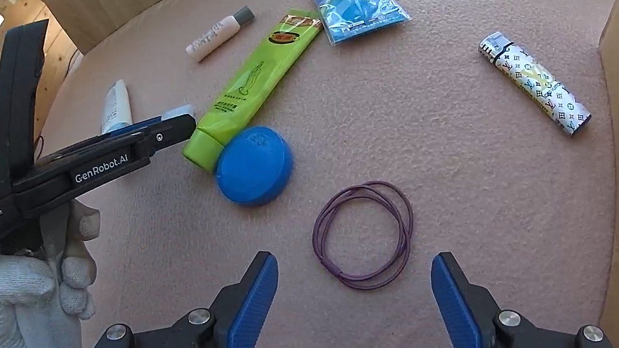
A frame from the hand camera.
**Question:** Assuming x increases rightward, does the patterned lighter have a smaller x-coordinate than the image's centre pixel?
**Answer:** no

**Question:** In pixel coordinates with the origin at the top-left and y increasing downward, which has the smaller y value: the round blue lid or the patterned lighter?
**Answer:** the patterned lighter

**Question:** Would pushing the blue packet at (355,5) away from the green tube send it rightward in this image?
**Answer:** yes

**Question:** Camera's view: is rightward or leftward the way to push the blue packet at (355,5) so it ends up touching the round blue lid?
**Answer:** leftward

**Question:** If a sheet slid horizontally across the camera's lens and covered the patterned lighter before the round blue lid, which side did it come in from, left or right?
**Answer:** right

